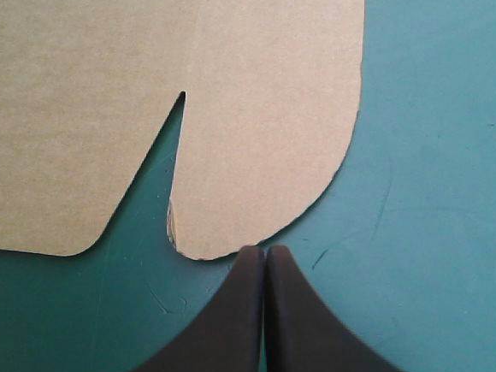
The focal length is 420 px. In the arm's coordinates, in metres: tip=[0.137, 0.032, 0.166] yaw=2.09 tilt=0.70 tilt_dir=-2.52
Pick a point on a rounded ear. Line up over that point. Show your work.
Rounded ear: at (268, 150)
Going straight down, the gripper lands at: (274, 289)
Error right in the picture: about -0.002 m
Error up in the picture: about 0.070 m
Picture right, in the arm's axes = (cos(yaw), sin(yaw)) = (cos(2.09), sin(2.09)) = (-0.496, 0.868)
Picture up, in the arm's axes = (-sin(yaw), cos(yaw)) = (-0.868, -0.496)
Move = error right * picture right + error up * picture up = -0.002 * (-0.496, 0.868) + 0.070 * (-0.868, -0.496) = (-0.060, -0.036) m
New position = tip + move = (0.137, 0.032) + (-0.060, -0.036) = (0.077, -0.004) m
Length of the move = sqrt((-0.060)^2 + (-0.036)^2) = 0.070 m
Lined up before moving (within 0.02 m)? 0.070 >= 0.02, so no
